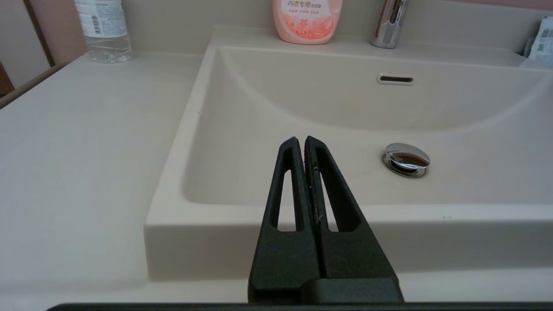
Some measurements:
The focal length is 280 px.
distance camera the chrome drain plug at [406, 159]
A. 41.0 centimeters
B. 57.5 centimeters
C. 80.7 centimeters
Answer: A
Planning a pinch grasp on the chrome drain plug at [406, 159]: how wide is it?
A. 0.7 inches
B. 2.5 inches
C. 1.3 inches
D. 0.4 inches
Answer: B
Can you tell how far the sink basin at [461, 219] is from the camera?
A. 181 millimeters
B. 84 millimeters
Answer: A
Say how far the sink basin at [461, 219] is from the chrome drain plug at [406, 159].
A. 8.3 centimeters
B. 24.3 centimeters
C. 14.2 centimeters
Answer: B
